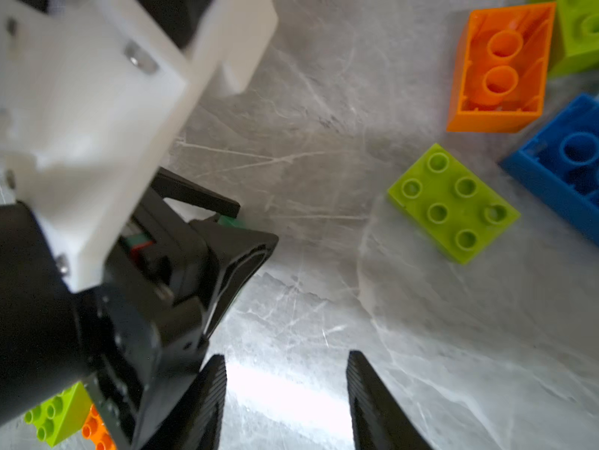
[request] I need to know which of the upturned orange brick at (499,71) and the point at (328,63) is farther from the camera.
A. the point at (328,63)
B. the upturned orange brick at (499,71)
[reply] A.
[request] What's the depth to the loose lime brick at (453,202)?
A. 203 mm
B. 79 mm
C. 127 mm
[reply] C.
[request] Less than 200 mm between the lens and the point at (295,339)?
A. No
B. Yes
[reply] B.
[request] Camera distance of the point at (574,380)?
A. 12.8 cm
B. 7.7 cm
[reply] A.
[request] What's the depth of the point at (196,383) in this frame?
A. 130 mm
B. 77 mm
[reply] B.
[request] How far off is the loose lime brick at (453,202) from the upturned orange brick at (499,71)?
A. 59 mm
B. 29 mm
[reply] A.
